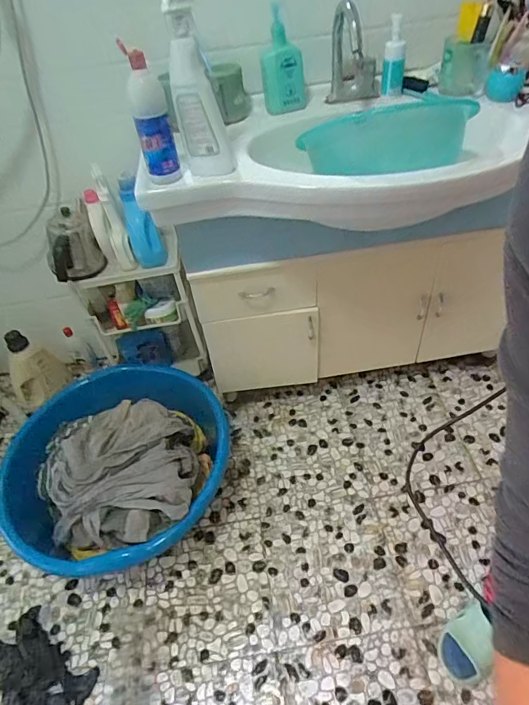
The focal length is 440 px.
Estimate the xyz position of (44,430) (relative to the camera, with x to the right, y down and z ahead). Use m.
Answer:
(-0.592, 0.209, 1.194)

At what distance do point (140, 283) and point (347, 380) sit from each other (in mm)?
712

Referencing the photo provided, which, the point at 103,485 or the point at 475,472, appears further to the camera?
the point at 475,472

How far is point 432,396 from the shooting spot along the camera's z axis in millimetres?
1394

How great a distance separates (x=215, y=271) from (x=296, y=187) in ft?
1.017

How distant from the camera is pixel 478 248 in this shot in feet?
3.502

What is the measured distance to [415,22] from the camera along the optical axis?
36.51 inches

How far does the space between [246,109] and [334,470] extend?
0.949m

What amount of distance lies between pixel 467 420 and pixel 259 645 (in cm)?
82.5

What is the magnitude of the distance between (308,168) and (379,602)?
1.028 metres

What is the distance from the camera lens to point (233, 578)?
107.6 cm

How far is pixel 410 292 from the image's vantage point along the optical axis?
3.743 feet

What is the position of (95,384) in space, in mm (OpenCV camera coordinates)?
(-473, 90, 1245)

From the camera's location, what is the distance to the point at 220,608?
40.58 inches

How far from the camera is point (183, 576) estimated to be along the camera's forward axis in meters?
1.089

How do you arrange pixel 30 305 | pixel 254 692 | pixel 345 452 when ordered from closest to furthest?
1. pixel 254 692
2. pixel 345 452
3. pixel 30 305

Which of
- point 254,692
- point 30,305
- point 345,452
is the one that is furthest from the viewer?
point 30,305

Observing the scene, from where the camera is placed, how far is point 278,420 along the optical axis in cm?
138.0

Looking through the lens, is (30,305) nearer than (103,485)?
No

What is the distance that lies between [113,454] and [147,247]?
20.67 inches

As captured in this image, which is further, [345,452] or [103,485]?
[345,452]

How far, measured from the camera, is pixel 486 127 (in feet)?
2.987

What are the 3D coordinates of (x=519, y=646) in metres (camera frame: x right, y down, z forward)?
(0.152, 0.175, 0.264)
